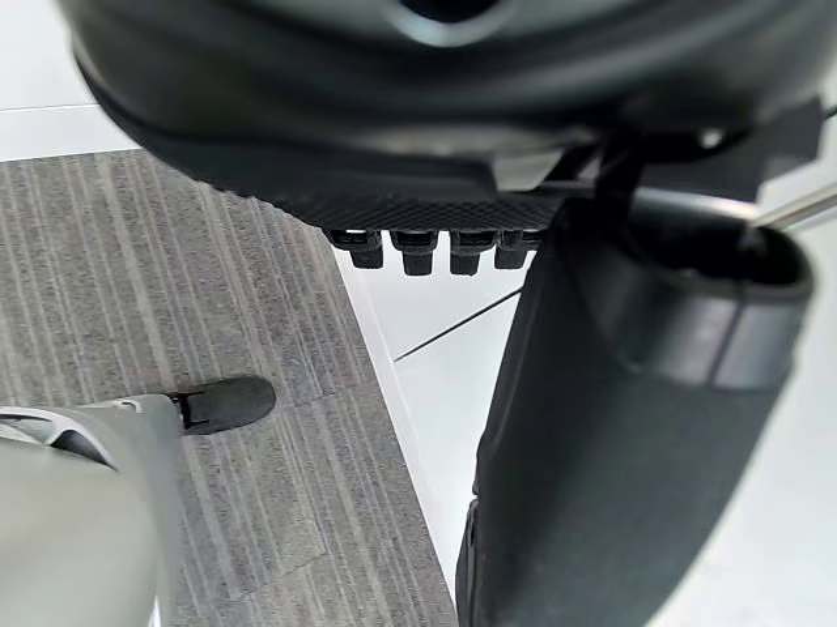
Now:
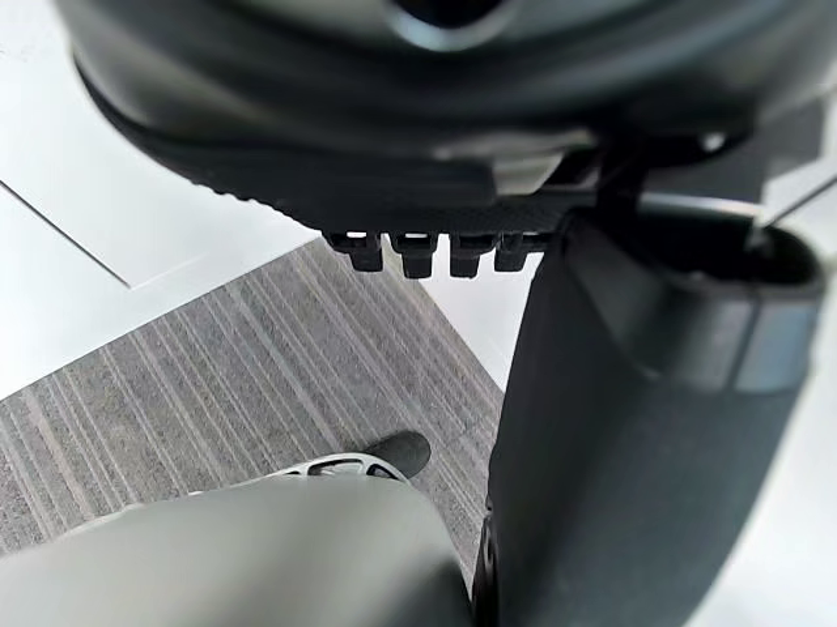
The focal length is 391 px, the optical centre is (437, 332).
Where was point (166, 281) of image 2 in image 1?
[17, 122]
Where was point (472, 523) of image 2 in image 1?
[294, 490]
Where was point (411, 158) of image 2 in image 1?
on the gripper
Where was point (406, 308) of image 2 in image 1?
[301, 254]
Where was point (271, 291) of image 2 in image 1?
[148, 181]
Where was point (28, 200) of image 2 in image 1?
out of view
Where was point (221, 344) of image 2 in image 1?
[65, 217]
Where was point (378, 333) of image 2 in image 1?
[260, 268]
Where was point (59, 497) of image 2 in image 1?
out of view
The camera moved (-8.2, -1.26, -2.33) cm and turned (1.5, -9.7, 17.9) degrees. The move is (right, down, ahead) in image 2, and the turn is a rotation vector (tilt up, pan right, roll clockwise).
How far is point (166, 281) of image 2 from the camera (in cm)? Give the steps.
Match in image 1: (17, 122)
Lens distortion: too large to triangulate
Depth by eye ≈ 57.3 cm
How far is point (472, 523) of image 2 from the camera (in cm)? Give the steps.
Match in image 1: (294, 490)
Lens distortion: small
With the camera's turn undone = (294, 490) rotated by (-1.5, 9.7, -17.9) degrees = (418, 522)
Disparity in x = 418 - 472 = -54 px
Pixels from centre = 418 - 437 = -19 px
Depth = (focal length · move right - pixels from centre · move ahead) / disparity = (391 · (-8.2) - (-19) · (-2.33)) / (-54) = (-3206.2 - 44.27) / (-54) = -3250.47 / (-54) = 60.2 cm
